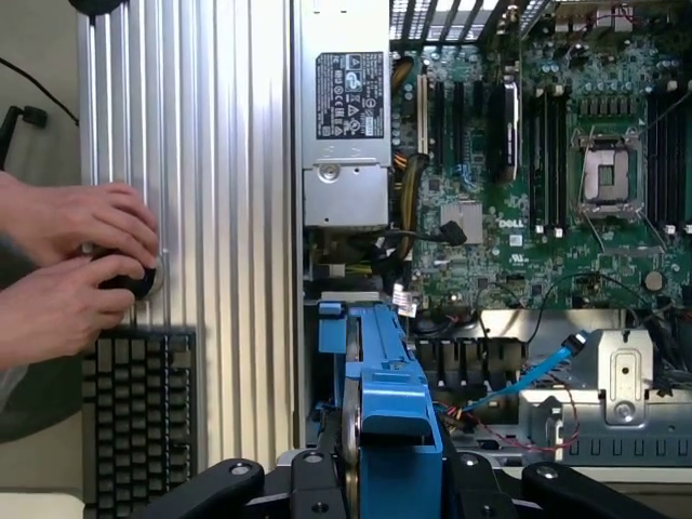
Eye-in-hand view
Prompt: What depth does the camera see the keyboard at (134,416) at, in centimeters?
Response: 46.6

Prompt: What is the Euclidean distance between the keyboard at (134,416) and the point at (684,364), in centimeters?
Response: 60.3

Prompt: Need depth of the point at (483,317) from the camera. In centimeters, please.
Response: 47.7

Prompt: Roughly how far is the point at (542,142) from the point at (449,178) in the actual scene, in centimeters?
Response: 10.0

